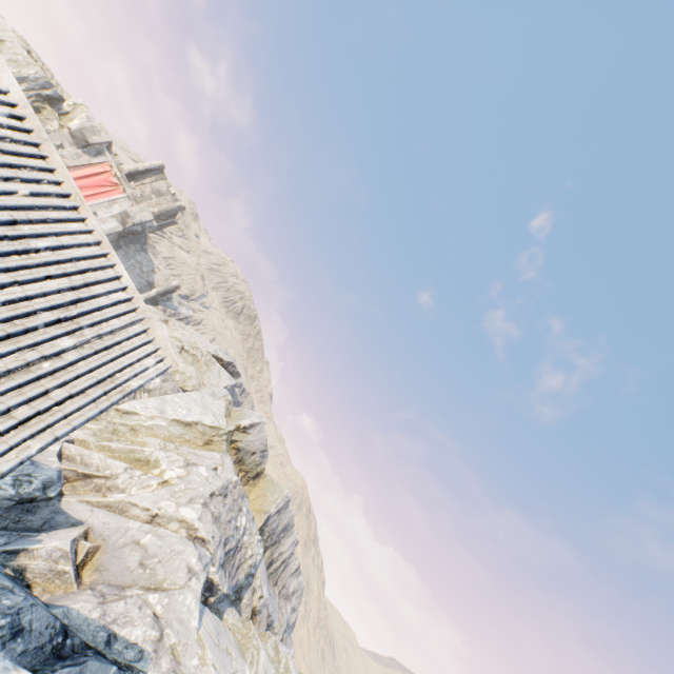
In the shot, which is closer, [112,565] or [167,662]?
[167,662]

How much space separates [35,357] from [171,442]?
20952 millimetres

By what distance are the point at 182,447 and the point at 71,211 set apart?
2073 cm

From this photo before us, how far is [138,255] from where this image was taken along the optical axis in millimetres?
35438

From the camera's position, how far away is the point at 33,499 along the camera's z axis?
11906mm

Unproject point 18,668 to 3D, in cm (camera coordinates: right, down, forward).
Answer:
(-411, 427, 435)

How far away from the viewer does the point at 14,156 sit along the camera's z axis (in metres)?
4.58

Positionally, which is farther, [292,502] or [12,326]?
[292,502]

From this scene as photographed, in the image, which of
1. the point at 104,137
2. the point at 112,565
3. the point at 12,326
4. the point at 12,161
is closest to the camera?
the point at 12,326

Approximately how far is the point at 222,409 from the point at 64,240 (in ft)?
79.0

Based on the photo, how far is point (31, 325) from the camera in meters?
4.09

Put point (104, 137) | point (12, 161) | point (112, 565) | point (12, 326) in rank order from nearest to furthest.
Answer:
1. point (12, 326)
2. point (12, 161)
3. point (112, 565)
4. point (104, 137)

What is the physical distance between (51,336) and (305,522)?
263 ft

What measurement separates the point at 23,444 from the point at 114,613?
8.52 m

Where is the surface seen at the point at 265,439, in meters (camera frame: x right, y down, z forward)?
(-6.00, 8.66, 28.44)

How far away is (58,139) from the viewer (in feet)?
97.1

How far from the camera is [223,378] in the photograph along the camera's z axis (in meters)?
36.0

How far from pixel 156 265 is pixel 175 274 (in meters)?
37.5

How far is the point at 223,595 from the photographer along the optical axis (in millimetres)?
16266

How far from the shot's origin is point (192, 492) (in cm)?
1555

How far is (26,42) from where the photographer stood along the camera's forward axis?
3241 cm

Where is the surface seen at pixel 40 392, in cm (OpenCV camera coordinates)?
(-349, 65, 397)

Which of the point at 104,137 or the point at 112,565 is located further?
the point at 104,137
